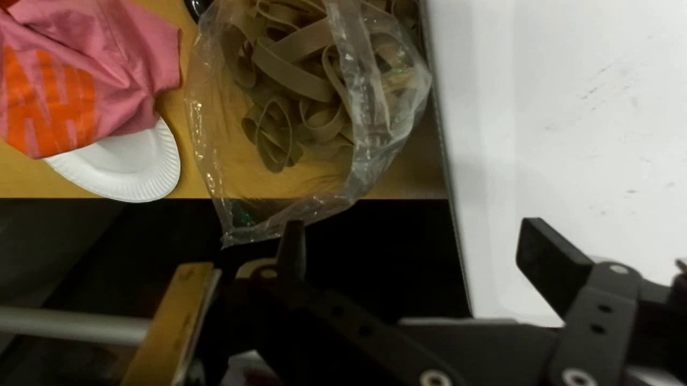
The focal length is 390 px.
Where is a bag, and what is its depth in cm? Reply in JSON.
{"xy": [308, 83], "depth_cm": 22.0}
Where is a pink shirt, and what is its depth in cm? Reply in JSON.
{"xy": [89, 63], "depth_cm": 37.5}
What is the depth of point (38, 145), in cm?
40.4
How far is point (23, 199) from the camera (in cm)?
73.7
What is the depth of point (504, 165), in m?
0.248
